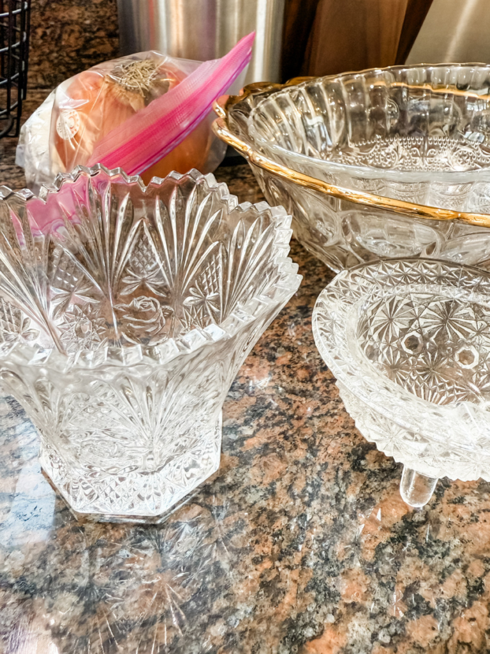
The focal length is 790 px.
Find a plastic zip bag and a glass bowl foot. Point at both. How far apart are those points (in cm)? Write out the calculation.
Plastic zip bag: pixel (131, 116), depth ≈ 51.6 cm
Glass bowl foot: pixel (137, 482), depth ≈ 36.7 cm
Offset in the image plane ≈ 21.2 cm
Depth offset = 51.6 − 36.7 = 14.9 cm
Total distance = √(offset in the image plane² + depth offset²) = √(21.2² + 14.9²) = 25.9 cm
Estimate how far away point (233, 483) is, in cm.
38.2
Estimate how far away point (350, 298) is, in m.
0.387
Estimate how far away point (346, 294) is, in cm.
38.8
